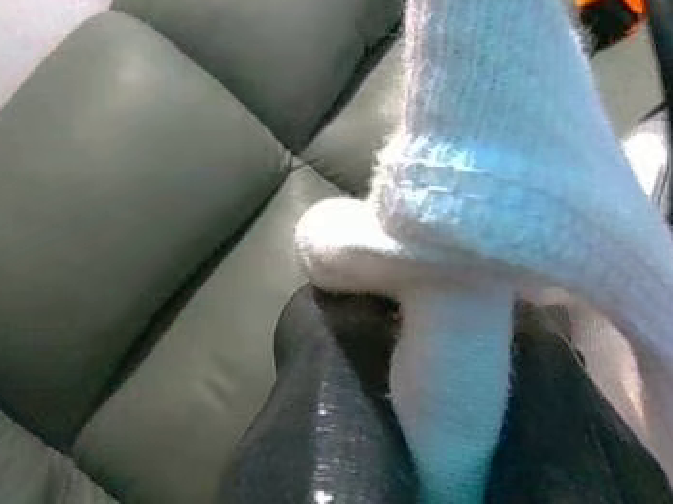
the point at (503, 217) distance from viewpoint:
6 cm
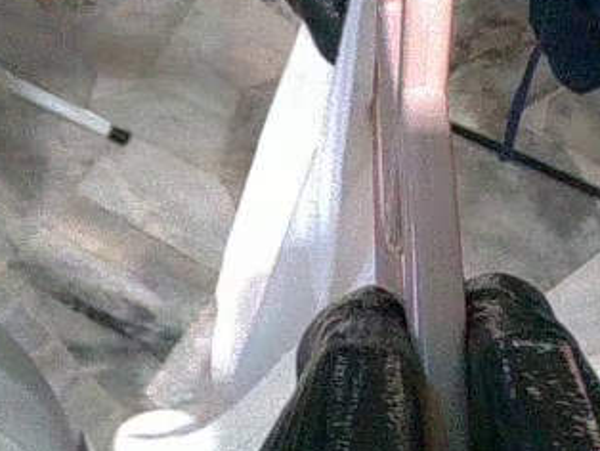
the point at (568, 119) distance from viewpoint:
126 cm
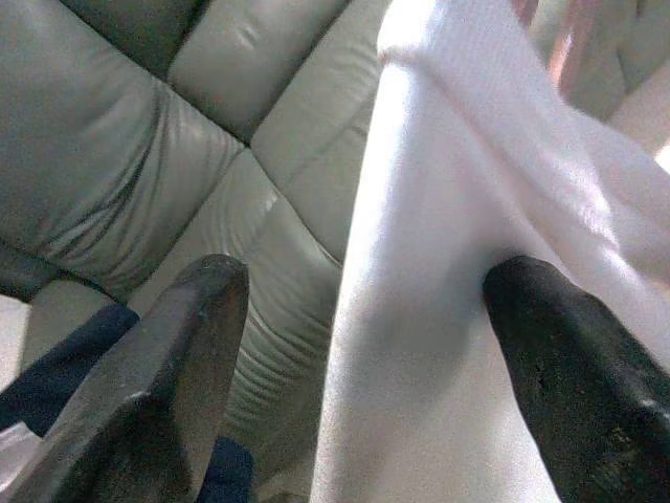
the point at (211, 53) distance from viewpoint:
90 cm
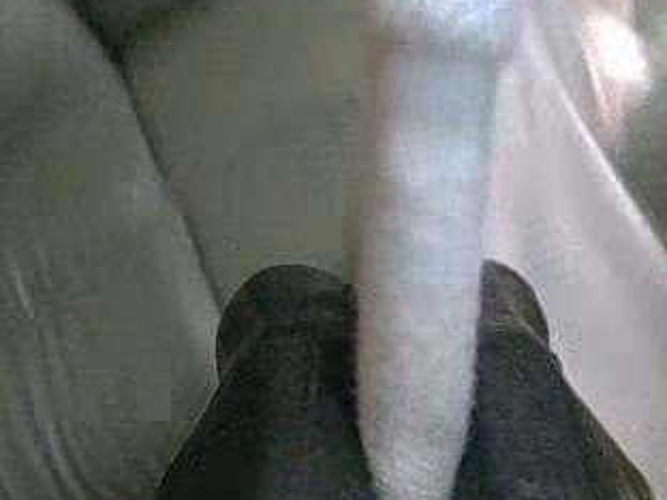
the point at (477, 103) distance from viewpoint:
6 cm
